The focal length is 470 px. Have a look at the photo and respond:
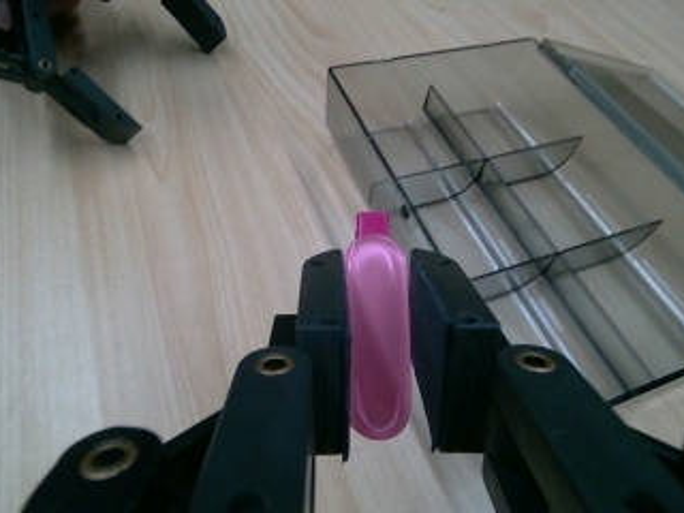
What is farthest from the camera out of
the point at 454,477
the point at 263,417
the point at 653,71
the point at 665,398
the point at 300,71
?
the point at 653,71

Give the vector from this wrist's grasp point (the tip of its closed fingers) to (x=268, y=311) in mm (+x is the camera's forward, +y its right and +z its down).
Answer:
(88, -39, 17)

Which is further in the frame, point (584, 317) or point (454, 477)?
point (584, 317)

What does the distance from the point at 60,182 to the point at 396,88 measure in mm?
179

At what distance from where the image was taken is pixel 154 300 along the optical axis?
0.198 metres

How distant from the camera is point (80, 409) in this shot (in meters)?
0.171

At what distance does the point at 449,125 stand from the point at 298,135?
0.086m

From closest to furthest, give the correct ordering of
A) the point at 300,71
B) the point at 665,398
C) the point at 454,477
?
the point at 454,477 < the point at 665,398 < the point at 300,71

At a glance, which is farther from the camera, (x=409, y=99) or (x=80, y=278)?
(x=409, y=99)

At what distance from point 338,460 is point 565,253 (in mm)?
128

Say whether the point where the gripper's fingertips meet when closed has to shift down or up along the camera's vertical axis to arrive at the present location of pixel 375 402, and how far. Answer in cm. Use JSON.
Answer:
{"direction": "down", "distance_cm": 2.2}

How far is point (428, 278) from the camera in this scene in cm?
8.6

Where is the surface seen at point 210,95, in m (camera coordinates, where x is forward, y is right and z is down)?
(0.278, -0.079, -0.097)

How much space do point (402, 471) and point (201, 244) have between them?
0.426 feet

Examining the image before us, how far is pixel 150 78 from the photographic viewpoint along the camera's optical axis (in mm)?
283

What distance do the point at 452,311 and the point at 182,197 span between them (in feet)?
0.614

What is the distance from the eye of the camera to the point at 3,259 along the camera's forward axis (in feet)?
0.665

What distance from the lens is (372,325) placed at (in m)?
0.092

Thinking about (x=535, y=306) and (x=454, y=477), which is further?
(x=535, y=306)

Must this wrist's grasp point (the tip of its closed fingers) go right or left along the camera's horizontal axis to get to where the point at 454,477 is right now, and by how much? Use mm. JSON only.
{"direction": "right", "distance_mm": 33}

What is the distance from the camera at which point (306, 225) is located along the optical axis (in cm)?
22.8

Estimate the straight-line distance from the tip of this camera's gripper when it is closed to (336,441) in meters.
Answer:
0.045

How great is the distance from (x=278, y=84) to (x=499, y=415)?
0.263 meters

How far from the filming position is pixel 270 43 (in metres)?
0.313

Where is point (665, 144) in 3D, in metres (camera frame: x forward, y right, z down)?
(0.291, 0.203, -0.070)

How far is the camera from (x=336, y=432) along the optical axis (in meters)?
0.075

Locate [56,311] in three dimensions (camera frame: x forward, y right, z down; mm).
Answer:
(191, -119, 23)
